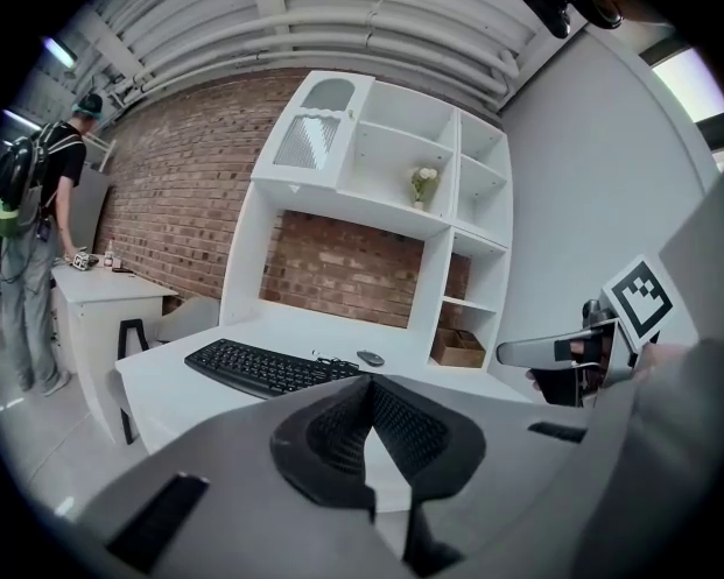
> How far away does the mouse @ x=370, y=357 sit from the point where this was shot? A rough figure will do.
0.53 m
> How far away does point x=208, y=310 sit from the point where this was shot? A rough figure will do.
0.70 m
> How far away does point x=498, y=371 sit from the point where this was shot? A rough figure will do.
0.80 m
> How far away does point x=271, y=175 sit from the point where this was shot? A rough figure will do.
0.48 m
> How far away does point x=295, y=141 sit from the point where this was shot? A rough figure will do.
0.49 m
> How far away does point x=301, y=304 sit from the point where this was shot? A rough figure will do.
0.83 m
